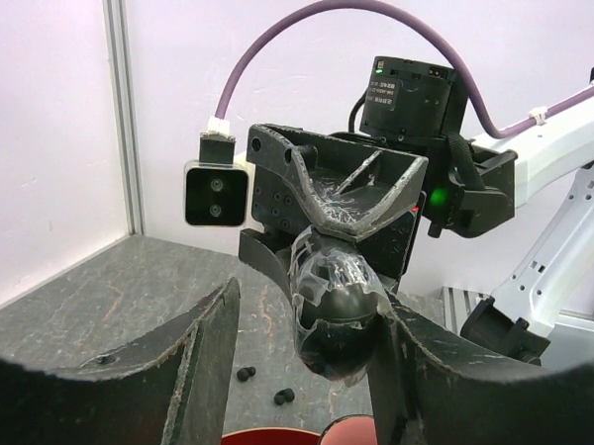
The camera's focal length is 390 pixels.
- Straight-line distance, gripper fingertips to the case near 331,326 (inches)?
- 1.8 in
